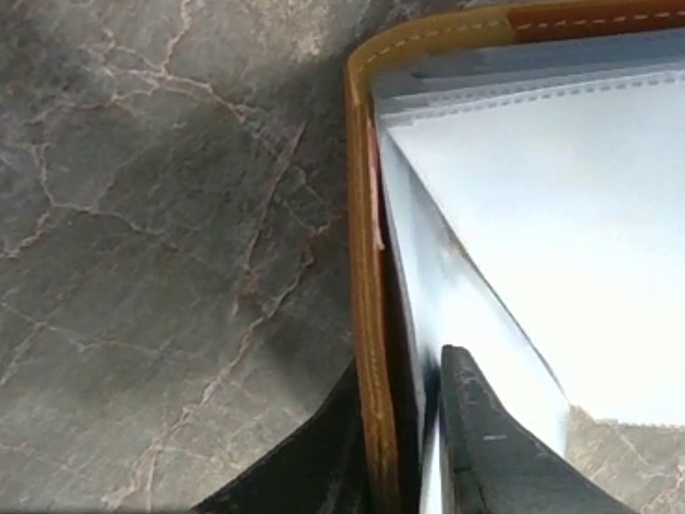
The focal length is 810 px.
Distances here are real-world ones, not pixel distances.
Pixel (x=45, y=311) and pixel (x=566, y=192) are 3.3 inches apart.
Relative to the camera, pixel (x=134, y=269) sits at a depth of 5.3 inches.
Ranking pixel (x=460, y=270) and pixel (x=566, y=192) by depth, the farther comes out as pixel (x=460, y=270).
The estimated depth of pixel (x=155, y=419) from the camera is 5.8 inches.
Comparing pixel (x=254, y=198) and pixel (x=669, y=105), the smaller distance from the camera belongs to pixel (x=669, y=105).
Pixel (x=45, y=311) sits 5.2 inches from the camera.
